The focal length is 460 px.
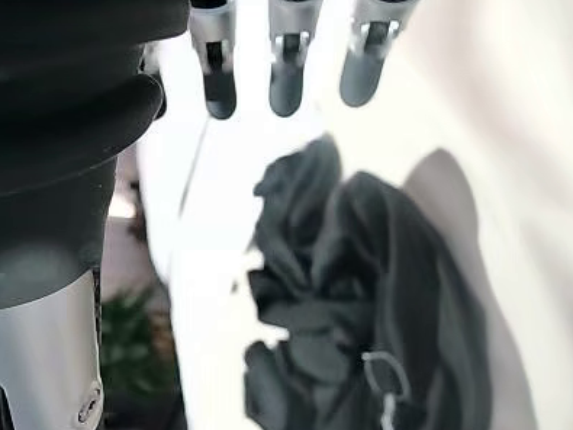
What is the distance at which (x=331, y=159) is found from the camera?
1.411ft

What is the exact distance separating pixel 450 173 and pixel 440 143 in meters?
0.023

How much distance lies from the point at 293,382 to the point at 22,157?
1.227 ft

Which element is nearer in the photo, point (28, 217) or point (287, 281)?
point (28, 217)

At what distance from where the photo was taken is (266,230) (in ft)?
1.565

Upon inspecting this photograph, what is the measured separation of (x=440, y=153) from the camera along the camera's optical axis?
1.095 ft

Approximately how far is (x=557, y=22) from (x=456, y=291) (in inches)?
6.53

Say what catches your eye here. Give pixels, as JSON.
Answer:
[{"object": "black garment", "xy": [379, 363]}]

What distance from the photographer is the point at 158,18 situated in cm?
6.3

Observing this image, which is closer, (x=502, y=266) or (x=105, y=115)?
(x=105, y=115)

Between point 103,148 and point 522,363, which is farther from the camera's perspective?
point 522,363

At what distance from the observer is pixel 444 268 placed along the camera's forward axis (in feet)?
1.065

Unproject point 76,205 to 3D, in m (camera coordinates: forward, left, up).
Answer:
(0.068, 0.033, 0.002)

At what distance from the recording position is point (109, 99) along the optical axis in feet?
0.212

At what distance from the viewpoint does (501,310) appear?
0.299 meters

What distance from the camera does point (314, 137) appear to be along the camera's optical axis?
0.476 m

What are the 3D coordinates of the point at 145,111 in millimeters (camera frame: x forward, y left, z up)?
(71, 22, 17)

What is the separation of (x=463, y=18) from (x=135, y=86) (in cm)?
30.3
